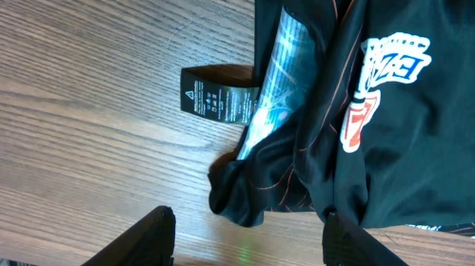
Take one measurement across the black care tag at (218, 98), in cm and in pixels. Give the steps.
Real size ≈ 4.4 cm
Edge pixels: (180, 89), (254, 108)
Apparent size = √((254 − 180)² + (108 − 89)²) = 76 px
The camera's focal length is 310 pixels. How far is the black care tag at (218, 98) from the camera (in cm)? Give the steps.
Distance = focal length × real size / apparent size = 310 × 4.4 / 76 = 17.9 cm
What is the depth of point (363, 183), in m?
0.169
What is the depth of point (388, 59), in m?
0.129
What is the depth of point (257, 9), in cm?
14.8
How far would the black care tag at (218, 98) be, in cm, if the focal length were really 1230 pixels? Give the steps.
Distance = focal length × real size / apparent size = 1230 × 4.4 / 76 = 71.2 cm
